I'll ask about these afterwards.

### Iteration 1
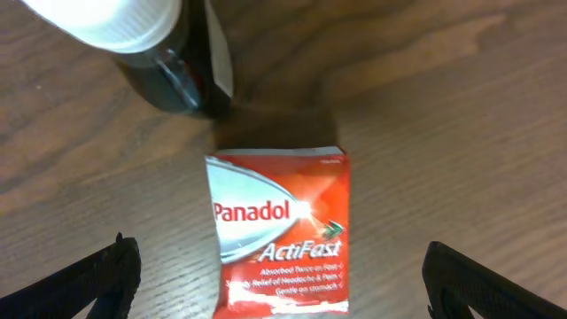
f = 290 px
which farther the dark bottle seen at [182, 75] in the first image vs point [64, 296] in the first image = The dark bottle seen at [182, 75] in the first image.
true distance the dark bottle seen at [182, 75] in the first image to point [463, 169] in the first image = 16.6 cm.

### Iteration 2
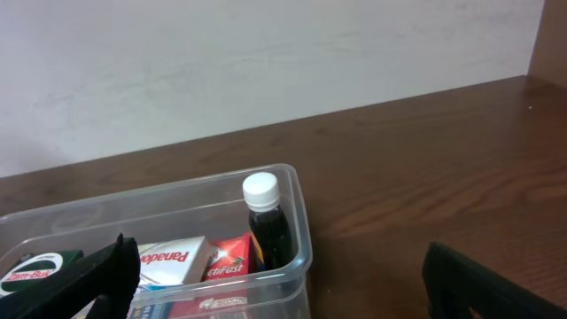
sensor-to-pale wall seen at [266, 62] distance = 55.3 cm.
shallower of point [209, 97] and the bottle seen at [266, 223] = The bottle seen at [266, 223].
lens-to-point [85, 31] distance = 51.2 cm.
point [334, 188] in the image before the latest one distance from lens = 13.8 cm.
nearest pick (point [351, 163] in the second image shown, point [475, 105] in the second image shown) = Point [351, 163] in the second image shown.
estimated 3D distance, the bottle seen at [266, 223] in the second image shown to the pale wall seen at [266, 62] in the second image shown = 40.2 cm.
